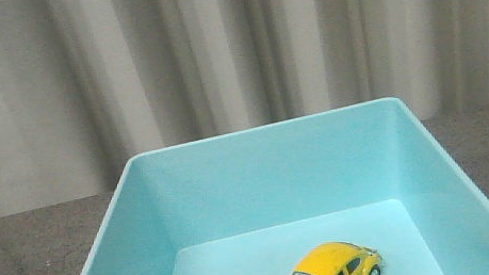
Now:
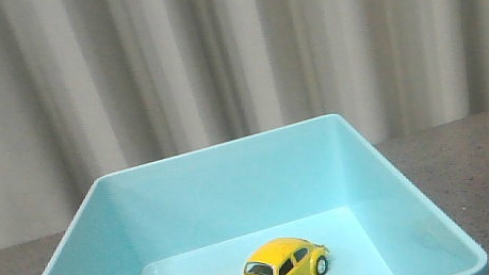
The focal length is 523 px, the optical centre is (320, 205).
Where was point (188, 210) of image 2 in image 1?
[226, 195]
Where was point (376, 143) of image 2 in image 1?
[428, 118]
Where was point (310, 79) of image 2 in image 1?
[360, 43]
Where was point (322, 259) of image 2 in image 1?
[375, 269]
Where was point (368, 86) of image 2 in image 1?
[424, 56]
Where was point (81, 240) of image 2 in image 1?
[115, 236]
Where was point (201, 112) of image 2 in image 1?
[241, 76]
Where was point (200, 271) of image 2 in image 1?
[238, 264]
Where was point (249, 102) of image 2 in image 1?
[293, 67]
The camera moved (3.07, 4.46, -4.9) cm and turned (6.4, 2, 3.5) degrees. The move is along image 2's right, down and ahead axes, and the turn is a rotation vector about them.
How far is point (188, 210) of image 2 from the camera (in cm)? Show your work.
In image 1: (226, 195)
Lens distortion: small
Without the rotation = (226, 195) rotated by (-6.4, -2, -3.5) degrees = (208, 260)
Disparity in y = 260 - 210 = 50 px
Pixels from centre = 260 - 205 = 55 px
Depth = (focal length * move down - pixels from centre * move ahead) / disparity = (523 * 4.46 - 55 * (-4.9)) / 50 = (2332.58 - (-269.5)) / 50 = 2602.08 / 50 = 52.0 cm
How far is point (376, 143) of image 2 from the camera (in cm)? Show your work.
In image 1: (428, 118)
Lens distortion: small
Without the rotation = (428, 118) rotated by (-6.4, -2, -3.5) degrees = (404, 172)
Disparity in y = 172 - 143 = 29 px
Pixels from centre = 172 - 205 = -33 px
Depth = (focal length * move down - pixels from centre * move ahead) / disparity = (523 * 4.46 - (-33) * (-4.9)) / 29 = (2332.58 - 161.7) / 29 = 2170.88 / 29 = 74.9 cm
